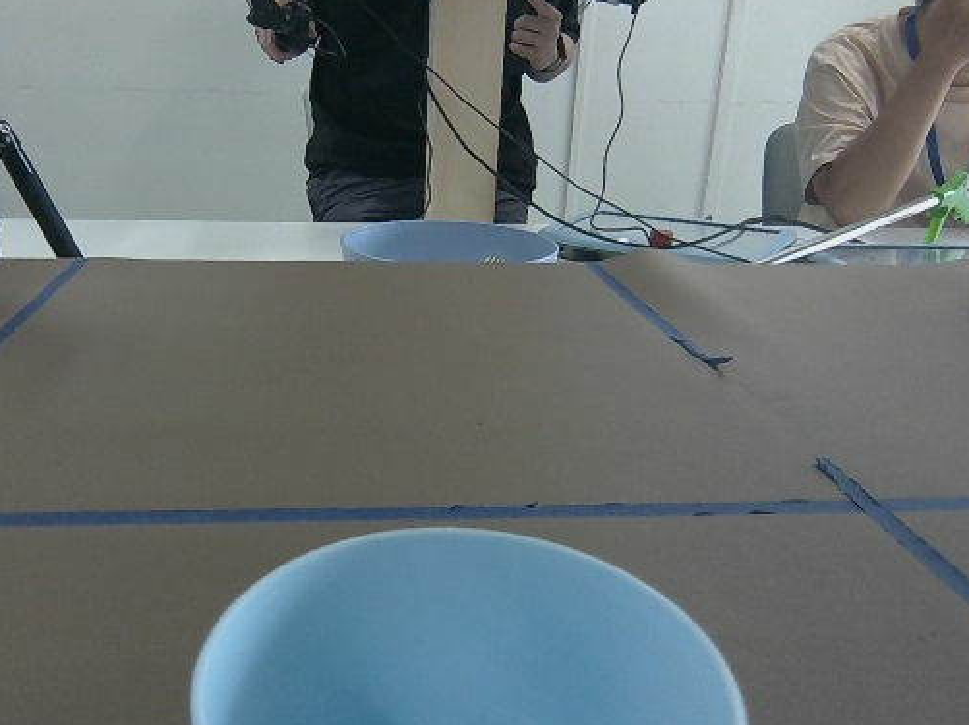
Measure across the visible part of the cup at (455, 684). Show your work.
True span ≈ 8.3 cm
Endpoints: (192, 684), (735, 684)
Span in pixels = 735 − 192 = 543 px
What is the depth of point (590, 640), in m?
0.155
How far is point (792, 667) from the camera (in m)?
0.260
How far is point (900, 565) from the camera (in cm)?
31.4
